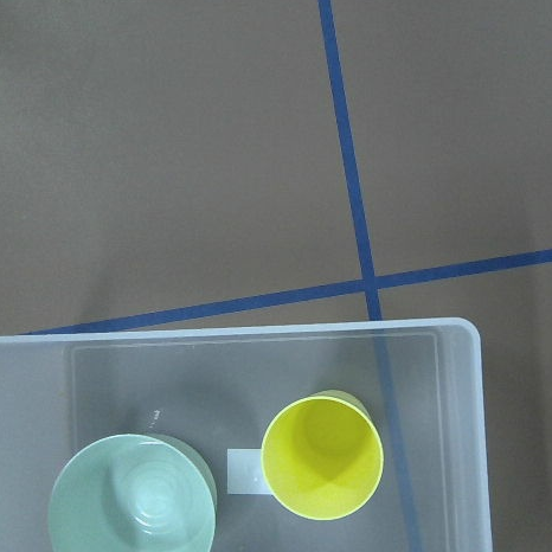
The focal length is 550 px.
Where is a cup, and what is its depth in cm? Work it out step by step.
Pixel: (322, 454)
Edge pixels: (294, 402), (350, 513)
Size in pixels = sqrt((350 - 294)**2 + (513 - 402)**2) = 124 px
Real size ~ 8.6 cm
Depth = focal length * real size / size in pixels = 550 * 8.6 / 124 = 38.1 cm
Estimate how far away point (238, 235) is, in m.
0.436
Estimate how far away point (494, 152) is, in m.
0.428
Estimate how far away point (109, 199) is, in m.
0.442
